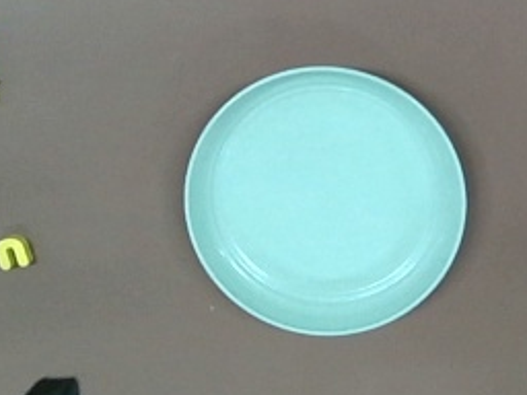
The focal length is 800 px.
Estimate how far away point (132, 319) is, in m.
0.61
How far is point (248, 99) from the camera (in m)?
0.56
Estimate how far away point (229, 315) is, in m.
0.61
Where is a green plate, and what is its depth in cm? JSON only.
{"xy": [328, 200], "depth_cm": 58.1}
